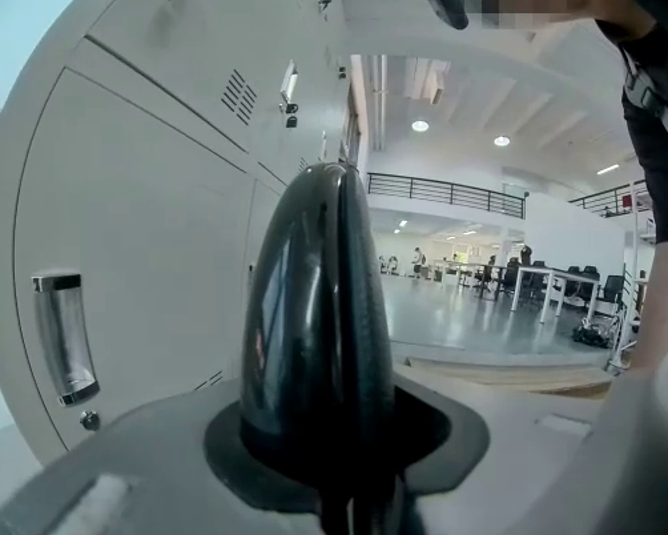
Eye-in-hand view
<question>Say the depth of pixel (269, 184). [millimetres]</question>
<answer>353 millimetres</answer>
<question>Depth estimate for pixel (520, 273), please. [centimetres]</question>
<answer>248.0 centimetres</answer>
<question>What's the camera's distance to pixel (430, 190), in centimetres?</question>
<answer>624.2 centimetres</answer>
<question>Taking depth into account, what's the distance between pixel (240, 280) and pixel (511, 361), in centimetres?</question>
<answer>172.1 centimetres</answer>
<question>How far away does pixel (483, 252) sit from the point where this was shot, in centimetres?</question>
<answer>594.6 centimetres</answer>
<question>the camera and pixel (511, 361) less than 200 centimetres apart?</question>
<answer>Yes</answer>
